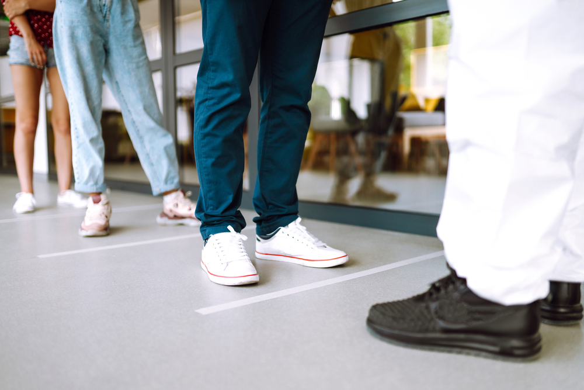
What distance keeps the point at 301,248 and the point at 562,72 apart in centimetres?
76

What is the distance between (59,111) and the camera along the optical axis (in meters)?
2.39

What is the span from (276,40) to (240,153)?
1.03ft

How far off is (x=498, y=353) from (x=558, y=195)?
248 millimetres

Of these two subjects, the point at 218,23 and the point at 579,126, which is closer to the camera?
the point at 579,126

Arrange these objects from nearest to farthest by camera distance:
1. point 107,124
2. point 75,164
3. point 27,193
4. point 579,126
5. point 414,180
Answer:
point 579,126, point 75,164, point 27,193, point 414,180, point 107,124

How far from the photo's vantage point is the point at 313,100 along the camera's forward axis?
3.51 metres

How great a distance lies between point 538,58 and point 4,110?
235 inches

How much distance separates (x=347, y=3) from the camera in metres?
1.88

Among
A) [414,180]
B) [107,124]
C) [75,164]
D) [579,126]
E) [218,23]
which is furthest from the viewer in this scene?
[107,124]

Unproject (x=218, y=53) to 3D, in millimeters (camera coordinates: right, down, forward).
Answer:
(-170, -327, 1048)

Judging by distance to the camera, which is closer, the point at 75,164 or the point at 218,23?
the point at 218,23

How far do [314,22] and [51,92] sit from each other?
1740 mm

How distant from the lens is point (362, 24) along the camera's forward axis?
171cm

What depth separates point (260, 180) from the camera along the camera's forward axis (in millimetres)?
1267

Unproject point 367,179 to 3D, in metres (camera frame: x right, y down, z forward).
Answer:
(0.52, -0.10, 3.09)

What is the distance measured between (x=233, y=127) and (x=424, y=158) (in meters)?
2.71

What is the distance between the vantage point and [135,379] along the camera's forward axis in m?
0.62

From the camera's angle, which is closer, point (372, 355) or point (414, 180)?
point (372, 355)

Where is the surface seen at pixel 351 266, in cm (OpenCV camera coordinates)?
(16, 19, 122)

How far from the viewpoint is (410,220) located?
1688 mm

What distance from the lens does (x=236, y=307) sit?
2.97ft

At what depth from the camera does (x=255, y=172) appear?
2.20 meters
